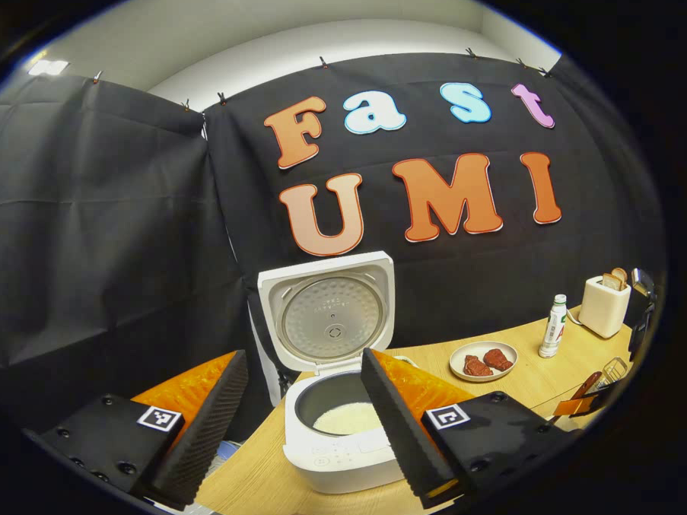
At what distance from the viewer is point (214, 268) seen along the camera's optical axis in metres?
0.851

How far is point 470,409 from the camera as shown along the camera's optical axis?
67 mm

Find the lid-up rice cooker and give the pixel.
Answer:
[338,443]

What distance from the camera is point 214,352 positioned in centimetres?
75.8

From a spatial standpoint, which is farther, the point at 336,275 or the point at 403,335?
the point at 403,335

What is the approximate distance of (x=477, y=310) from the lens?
747 millimetres

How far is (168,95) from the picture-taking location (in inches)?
35.58

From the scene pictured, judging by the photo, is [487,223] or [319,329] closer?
[319,329]

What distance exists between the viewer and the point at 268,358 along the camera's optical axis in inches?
41.91

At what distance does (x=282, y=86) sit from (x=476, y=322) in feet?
4.481

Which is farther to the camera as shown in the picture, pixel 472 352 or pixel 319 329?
pixel 472 352

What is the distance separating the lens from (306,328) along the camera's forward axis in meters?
0.434

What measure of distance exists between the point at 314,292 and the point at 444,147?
0.707 m

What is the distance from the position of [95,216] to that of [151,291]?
12.15 inches

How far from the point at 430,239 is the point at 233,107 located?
3.637 feet

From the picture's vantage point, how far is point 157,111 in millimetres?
600

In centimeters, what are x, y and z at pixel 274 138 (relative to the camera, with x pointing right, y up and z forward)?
(-27.0, 57.3, 87.7)

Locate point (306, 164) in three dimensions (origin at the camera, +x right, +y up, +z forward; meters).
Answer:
(-0.130, 0.407, 0.869)
